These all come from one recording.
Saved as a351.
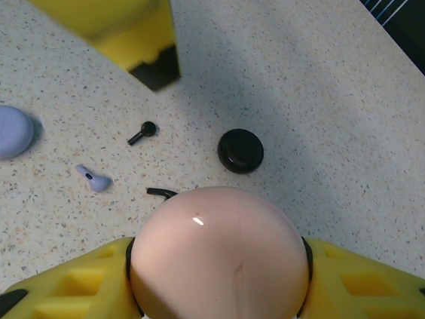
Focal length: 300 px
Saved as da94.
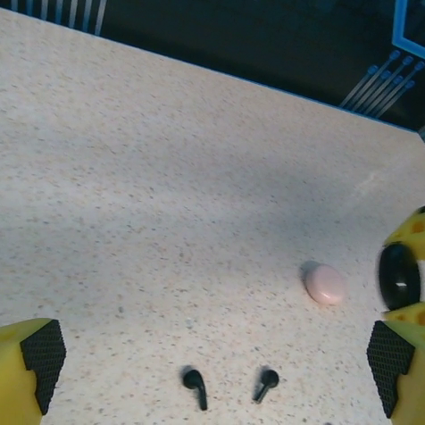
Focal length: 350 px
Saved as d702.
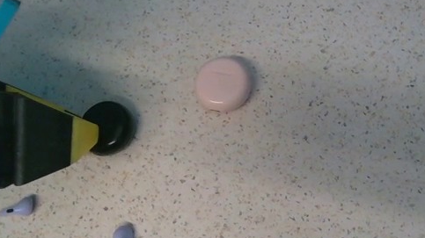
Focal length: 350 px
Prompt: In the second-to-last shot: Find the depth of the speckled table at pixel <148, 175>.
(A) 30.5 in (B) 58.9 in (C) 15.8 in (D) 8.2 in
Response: C

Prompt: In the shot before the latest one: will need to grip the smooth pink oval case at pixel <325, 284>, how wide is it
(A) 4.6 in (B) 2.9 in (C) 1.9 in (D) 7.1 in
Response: C

